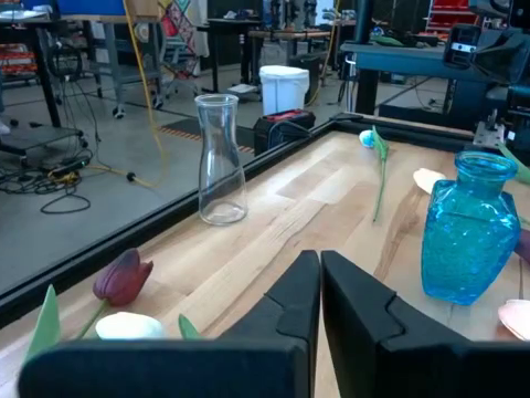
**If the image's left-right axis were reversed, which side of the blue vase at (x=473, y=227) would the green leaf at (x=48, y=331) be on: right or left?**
right

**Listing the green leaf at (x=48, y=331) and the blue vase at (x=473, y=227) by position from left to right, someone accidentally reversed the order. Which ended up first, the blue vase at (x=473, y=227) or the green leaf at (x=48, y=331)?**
the blue vase

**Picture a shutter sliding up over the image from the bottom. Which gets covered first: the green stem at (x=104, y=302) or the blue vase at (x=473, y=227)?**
the green stem

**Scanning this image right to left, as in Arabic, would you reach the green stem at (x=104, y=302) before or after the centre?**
after

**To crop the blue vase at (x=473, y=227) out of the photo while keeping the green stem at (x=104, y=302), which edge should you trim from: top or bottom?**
top

